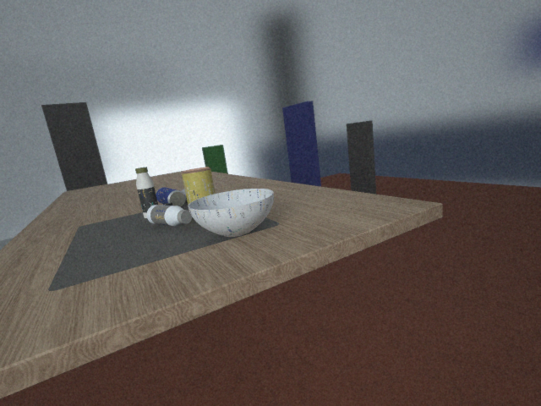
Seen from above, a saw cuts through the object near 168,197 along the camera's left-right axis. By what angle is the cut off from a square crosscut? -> 34°
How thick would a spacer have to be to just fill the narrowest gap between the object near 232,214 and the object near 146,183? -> 0.250 m
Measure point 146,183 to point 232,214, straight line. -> 0.394 m
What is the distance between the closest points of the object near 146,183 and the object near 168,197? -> 0.030 m
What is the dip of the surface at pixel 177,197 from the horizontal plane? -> 89°
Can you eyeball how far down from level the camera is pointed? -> 13°
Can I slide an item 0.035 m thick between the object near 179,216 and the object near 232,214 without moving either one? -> Yes
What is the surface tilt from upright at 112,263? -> 90°
